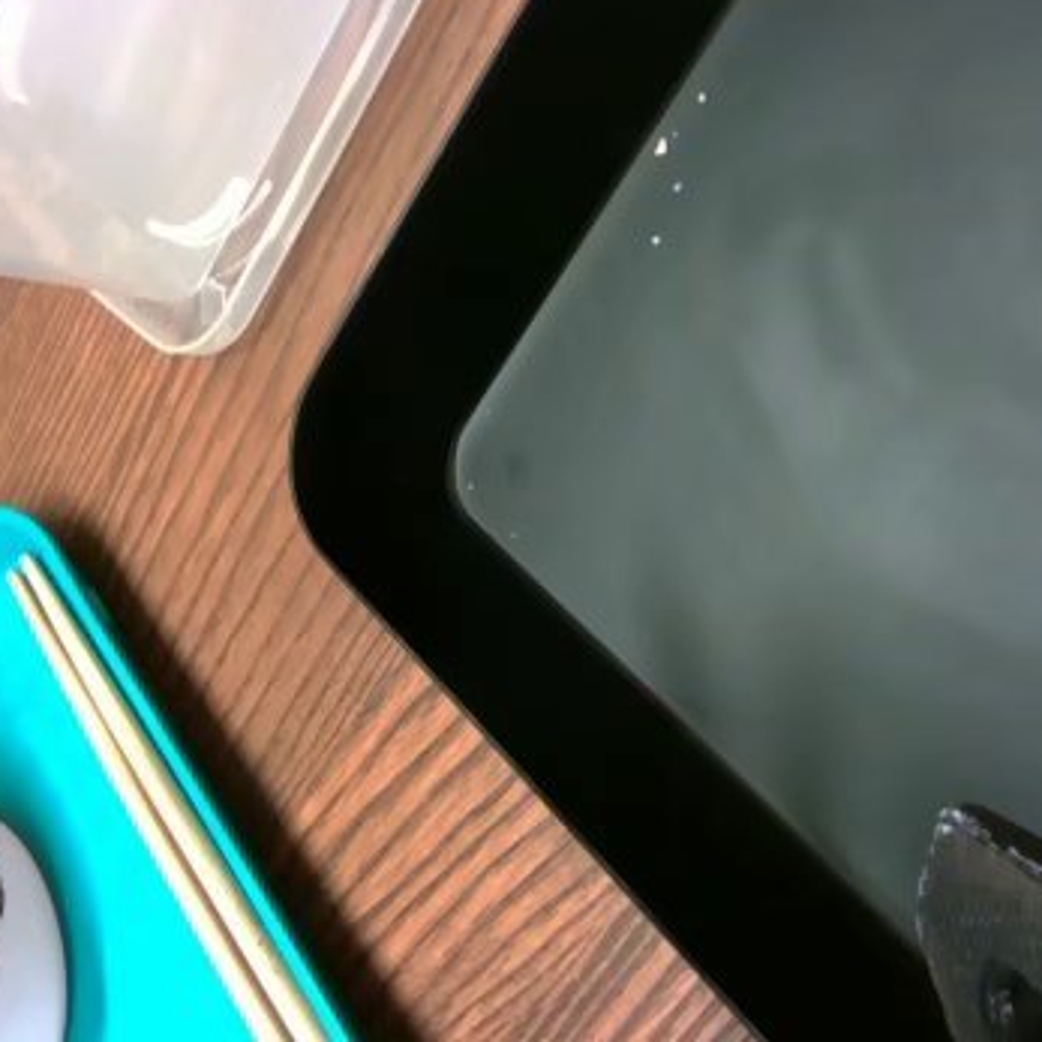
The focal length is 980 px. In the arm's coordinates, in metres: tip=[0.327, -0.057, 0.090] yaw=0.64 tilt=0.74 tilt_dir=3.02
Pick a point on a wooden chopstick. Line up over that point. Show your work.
Wooden chopstick: pixel (205, 920)
Where the gripper would land: (759, 714)
Offset right in the image ≈ -0.137 m
Offset up in the image ≈ -0.064 m
Image right, in the arm's axes = (cos(yaw), sin(yaw)) = (cos(0.64), sin(0.64)) = (0.802, 0.597)
Image up, in the arm's axes = (-sin(yaw), cos(yaw)) = (-0.597, 0.802)
Move = offset right * image right + offset up * image up = -0.137 * (0.802, 0.597) + (-0.064) * (-0.597, 0.802) = (-0.072, -0.133) m
Target = tip + move = (0.327, -0.057) + (-0.072, -0.133) = (0.255, -0.190) m
Distance to move = sqrt((-0.072)^2 + (-0.133)^2) = 0.151 m
Already lined up (within 0.02 m)? 0.151 >= 0.02, so no
